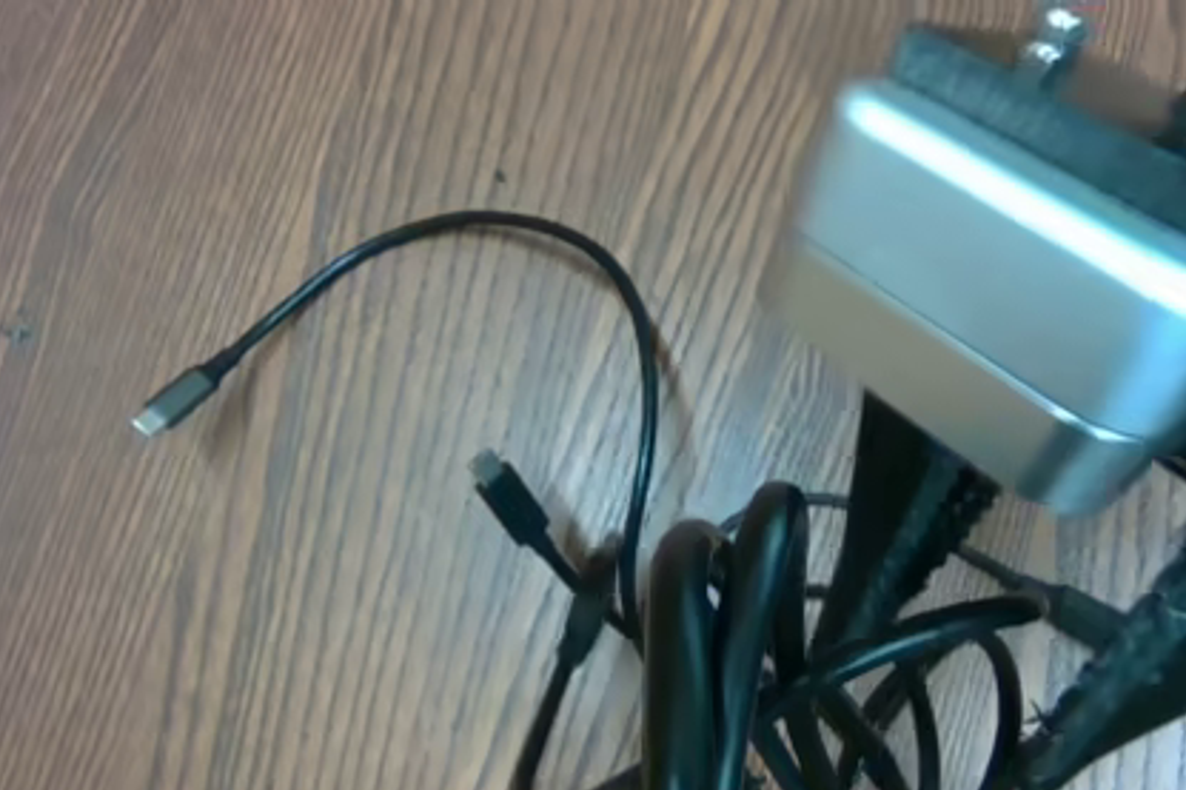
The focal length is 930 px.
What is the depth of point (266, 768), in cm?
31.6
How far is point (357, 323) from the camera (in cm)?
33.5
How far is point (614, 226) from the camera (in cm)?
33.3
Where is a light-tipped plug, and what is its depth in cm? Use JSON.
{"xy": [186, 395], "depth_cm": 33.1}
